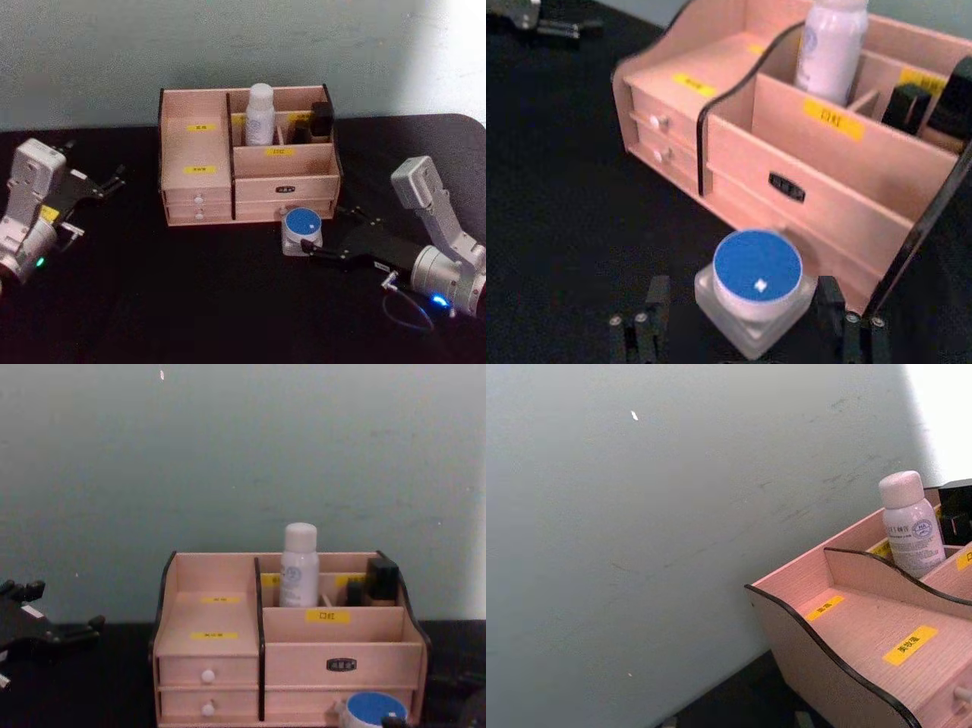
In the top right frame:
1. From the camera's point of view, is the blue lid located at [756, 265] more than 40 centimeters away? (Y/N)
N
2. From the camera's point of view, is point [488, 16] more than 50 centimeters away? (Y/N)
N
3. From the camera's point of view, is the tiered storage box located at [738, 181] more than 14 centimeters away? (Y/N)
Y
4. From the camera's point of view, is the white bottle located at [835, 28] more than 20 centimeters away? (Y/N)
Y
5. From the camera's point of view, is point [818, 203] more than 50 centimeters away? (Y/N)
N
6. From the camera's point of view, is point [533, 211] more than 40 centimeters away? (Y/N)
N
